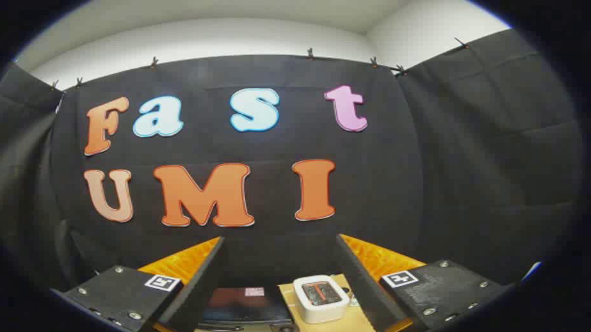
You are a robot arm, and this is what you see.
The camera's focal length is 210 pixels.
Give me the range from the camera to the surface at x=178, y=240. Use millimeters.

It's roughly 617 mm from the lens.

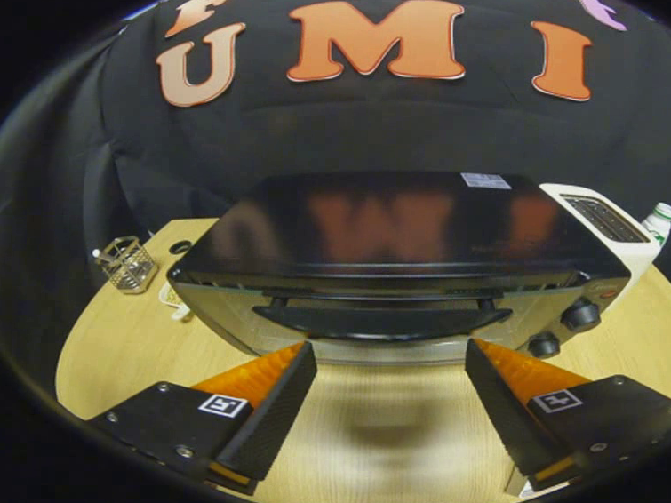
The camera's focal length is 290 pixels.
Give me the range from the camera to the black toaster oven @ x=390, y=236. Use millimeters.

It's roughly 214 mm from the lens.

